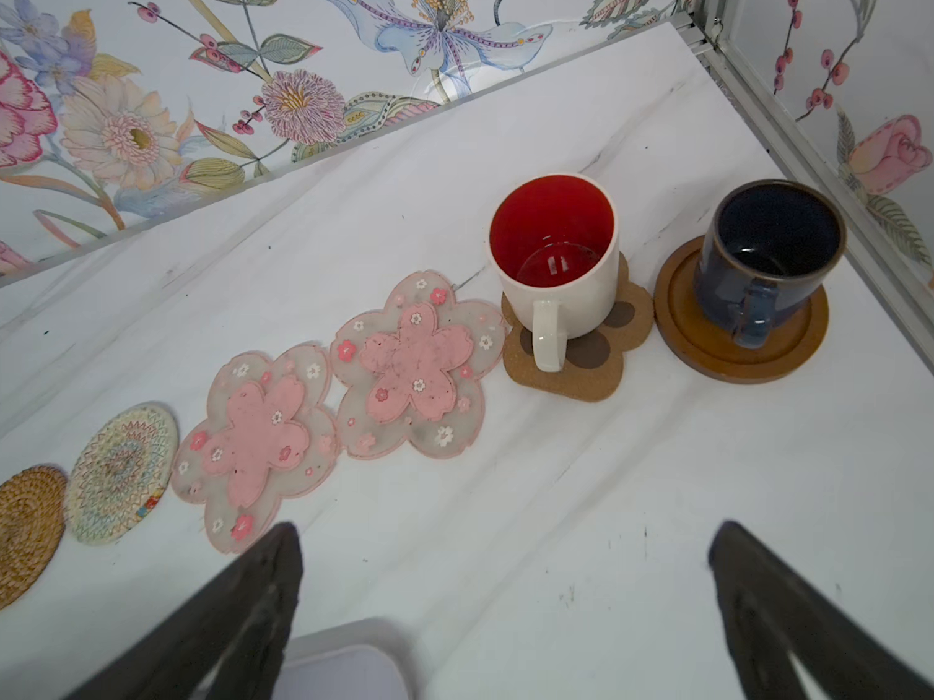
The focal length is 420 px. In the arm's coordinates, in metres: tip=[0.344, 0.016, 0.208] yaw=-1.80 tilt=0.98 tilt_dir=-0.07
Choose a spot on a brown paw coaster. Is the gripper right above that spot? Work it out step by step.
Brown paw coaster: pixel (592, 369)
Spot straight below the gripper: (568, 544)
Offset right in the image ~ 0.026 m
Offset up in the image ~ 0.104 m
Image right, in the arm's axes = (cos(yaw), sin(yaw)) = (cos(-1.80), sin(-1.80)) = (-0.227, -0.974)
Image up, in the arm's axes = (-sin(yaw), cos(yaw)) = (0.974, -0.227)
Move = offset right * image right + offset up * image up = 0.026 * (-0.227, -0.974) + 0.104 * (0.974, -0.227) = (0.095, -0.049) m
New position = tip + move = (0.344, 0.016) + (0.095, -0.049) = (0.439, -0.033) m
Length of the move = sqrt(0.095**2 + (-0.049)**2) = 0.107 m
Lined up (within 0.02 m)? 0.107 >= 0.02, so no
